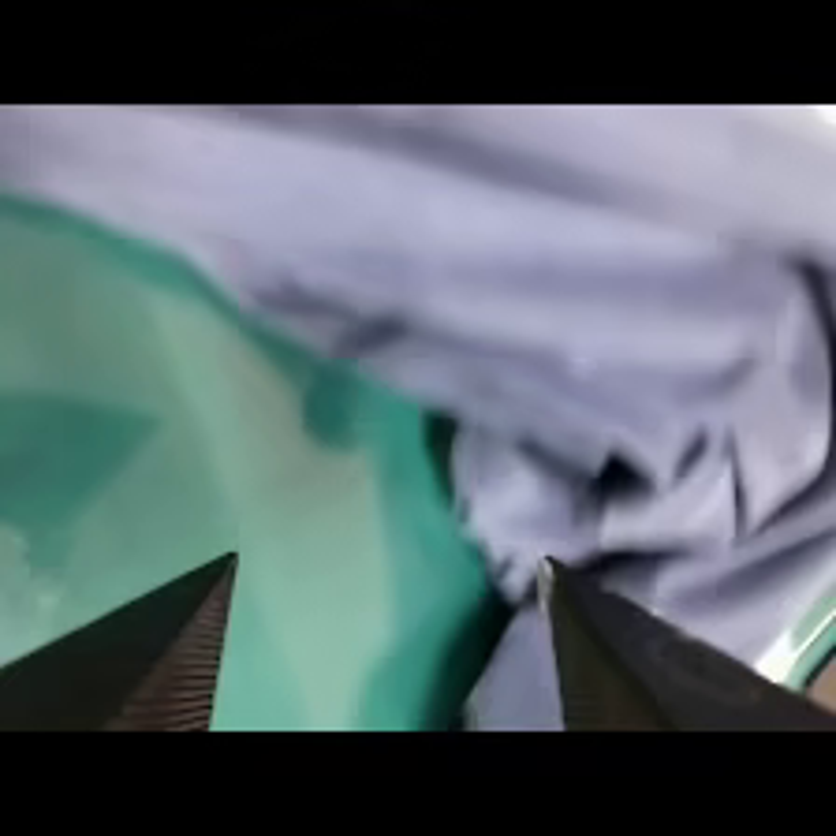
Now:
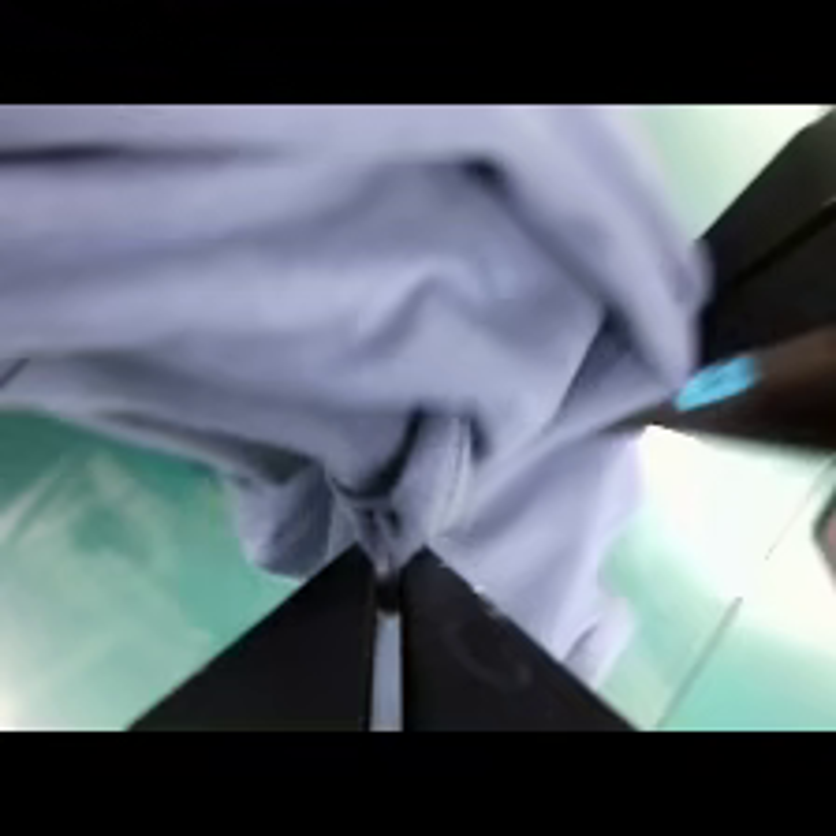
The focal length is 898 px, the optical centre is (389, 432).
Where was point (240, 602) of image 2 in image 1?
[349, 517]
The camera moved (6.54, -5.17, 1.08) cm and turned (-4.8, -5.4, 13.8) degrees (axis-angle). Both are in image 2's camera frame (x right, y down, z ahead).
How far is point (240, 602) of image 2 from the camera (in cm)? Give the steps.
Match in image 1: (349, 517)
Lens distortion: small
With the camera's turn undone = (349, 517) rotated by (4.8, 5.4, -13.8) degrees = (445, 439)
Shift in x = 445 - 240 = 205 px
Pixels from centre = 445 - 389 = 56 px
Depth = (focal length * move right - pixels from centre * move ahead) / shift = (898 * 6.54 - 56 * 1.08) / 205 = (5872.92 - 60.48) / 205 = 5812.44 / 205 = 28.4 cm
